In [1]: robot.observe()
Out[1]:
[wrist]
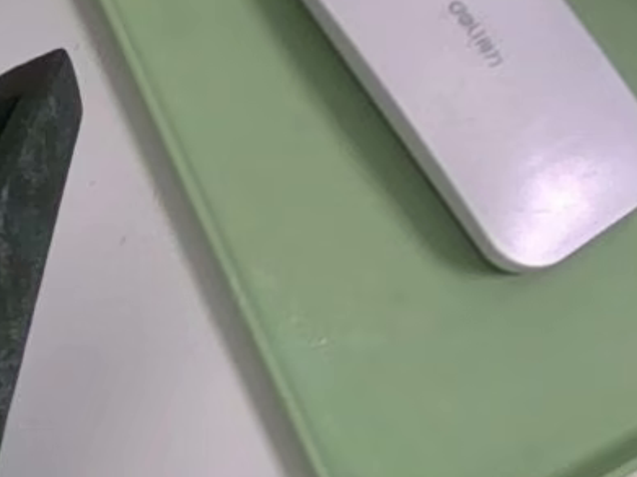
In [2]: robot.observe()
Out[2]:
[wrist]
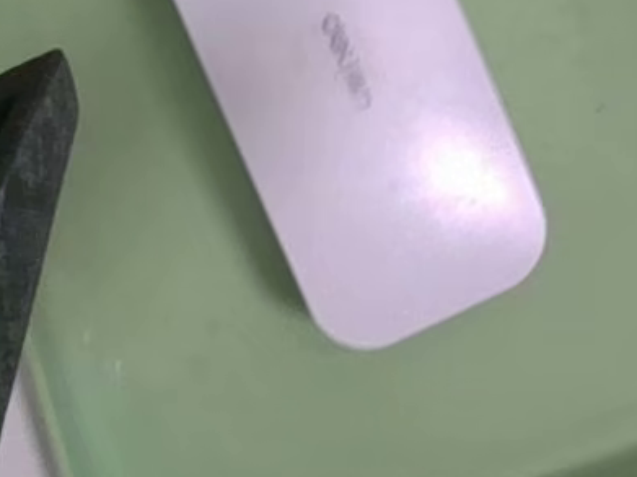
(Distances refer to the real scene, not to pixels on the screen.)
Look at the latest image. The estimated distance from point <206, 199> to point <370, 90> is 2.2 in.
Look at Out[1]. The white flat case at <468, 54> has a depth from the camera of 11.3 in.
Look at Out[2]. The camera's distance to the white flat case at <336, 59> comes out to 9.3 in.
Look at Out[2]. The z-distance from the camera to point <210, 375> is 10.7 in.
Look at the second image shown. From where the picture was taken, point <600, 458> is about 11.0 in away.
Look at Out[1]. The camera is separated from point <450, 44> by 11.3 in.
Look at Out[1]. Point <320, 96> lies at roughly 12.5 in from the camera.
